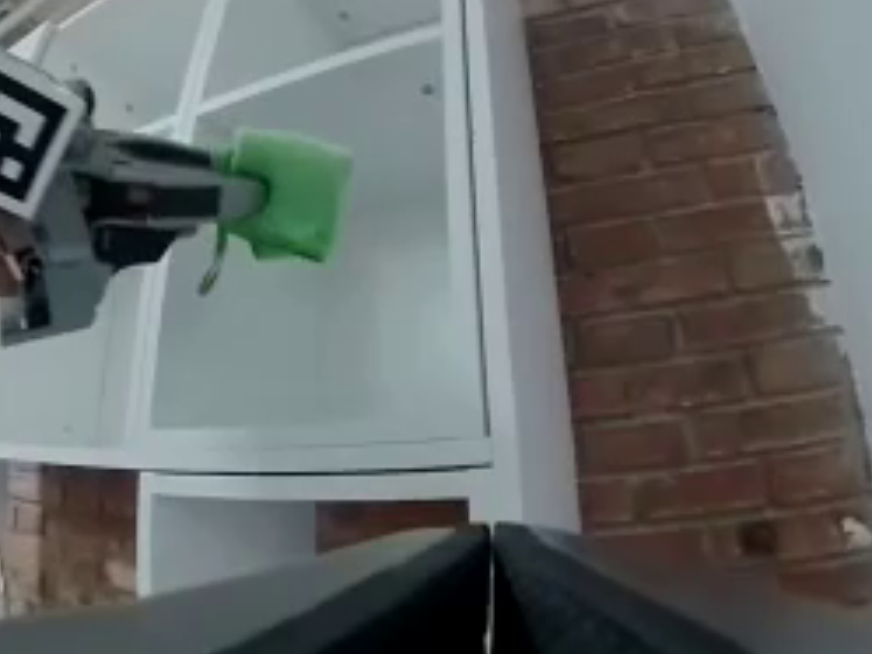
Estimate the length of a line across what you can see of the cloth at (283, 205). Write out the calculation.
True size ≈ 8.6 cm
Opposite edges: (283, 131), (283, 257)
Size in the image = 257 − 131 = 126 px
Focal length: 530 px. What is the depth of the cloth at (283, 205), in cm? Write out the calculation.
Depth = focal length × true size / size in the image = 530 × 8.6 / 126 = 36.2 cm
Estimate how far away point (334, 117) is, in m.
0.490
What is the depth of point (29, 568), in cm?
73.2
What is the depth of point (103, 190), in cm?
25.1
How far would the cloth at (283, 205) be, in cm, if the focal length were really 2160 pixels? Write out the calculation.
Depth = focal length × true size / size in the image = 2160 × 8.6 / 126 = 147.4 cm
